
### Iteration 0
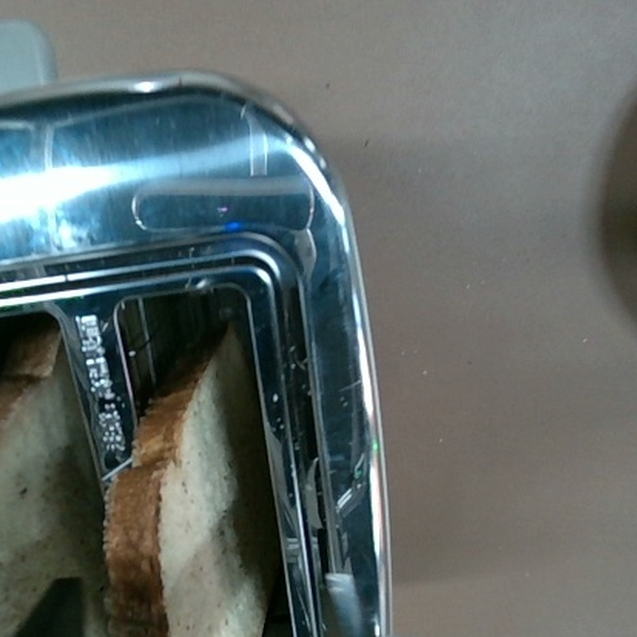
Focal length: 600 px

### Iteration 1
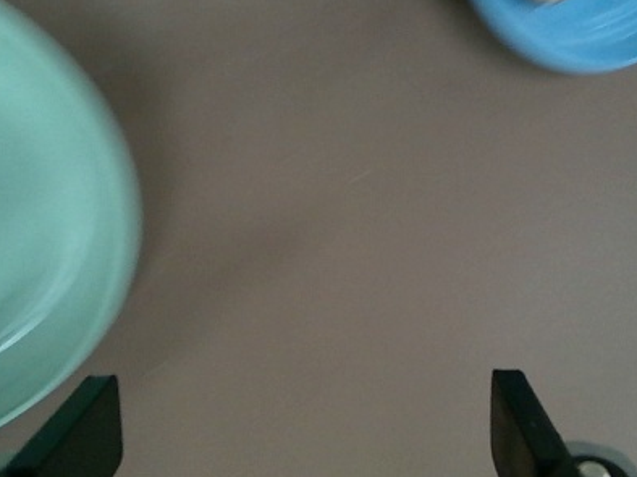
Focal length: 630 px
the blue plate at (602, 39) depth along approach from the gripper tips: 17 centimetres
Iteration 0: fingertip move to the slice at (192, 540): 0 centimetres to the left, 2 centimetres up, 0 centimetres back
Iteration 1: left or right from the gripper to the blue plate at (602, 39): right
